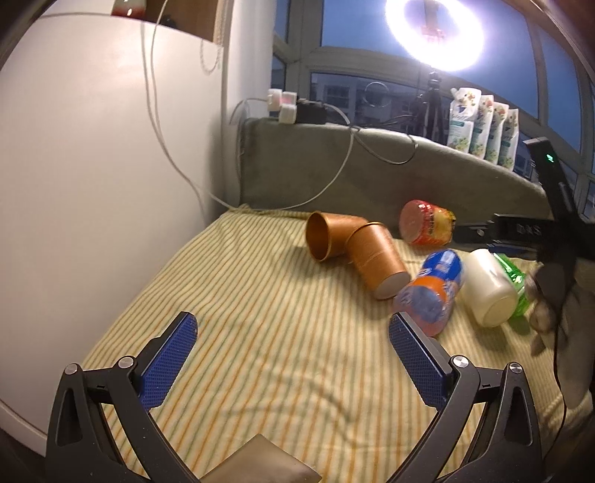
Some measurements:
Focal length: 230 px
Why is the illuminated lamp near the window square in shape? The illuminated lamp is not square; it is ring-shaped.
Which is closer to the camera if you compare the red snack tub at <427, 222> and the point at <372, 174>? The red snack tub
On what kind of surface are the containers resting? A striped fabric surface
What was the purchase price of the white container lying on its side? The price of the white container cannot be determined from the photo.
